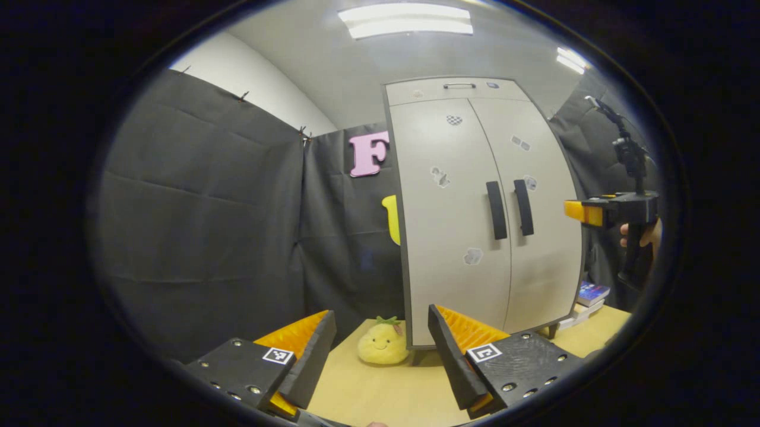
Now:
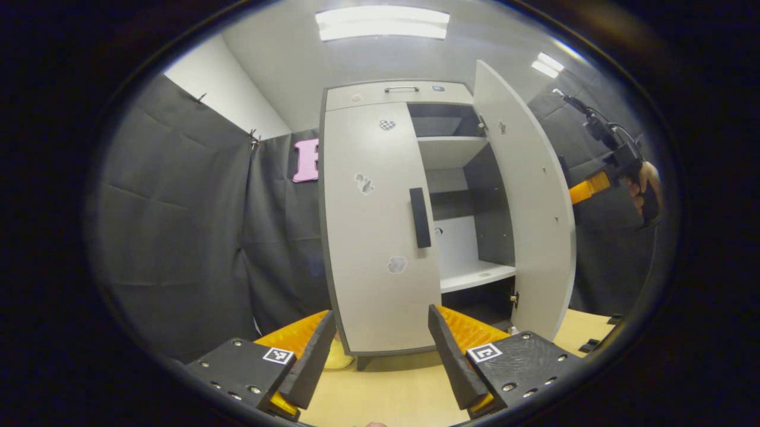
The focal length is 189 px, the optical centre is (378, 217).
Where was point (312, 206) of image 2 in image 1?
[372, 200]
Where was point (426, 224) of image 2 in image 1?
[502, 216]
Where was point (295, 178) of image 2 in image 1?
[353, 172]
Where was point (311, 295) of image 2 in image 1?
[368, 289]
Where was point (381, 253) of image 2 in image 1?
[459, 245]
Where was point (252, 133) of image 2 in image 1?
[302, 130]
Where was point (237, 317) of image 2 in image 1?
[290, 312]
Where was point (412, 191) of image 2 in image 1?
[488, 184]
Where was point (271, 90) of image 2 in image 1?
[312, 89]
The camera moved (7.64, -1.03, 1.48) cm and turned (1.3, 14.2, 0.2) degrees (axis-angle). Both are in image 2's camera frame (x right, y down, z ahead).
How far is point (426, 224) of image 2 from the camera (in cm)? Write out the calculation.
Match in image 1: (502, 216)
Lens distortion: too large to triangulate
Depth by eye ≈ 40.3 cm
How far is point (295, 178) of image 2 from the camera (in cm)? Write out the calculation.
Match in image 1: (353, 172)
Lens distortion: too large to triangulate
Depth by eye ≈ 110.2 cm
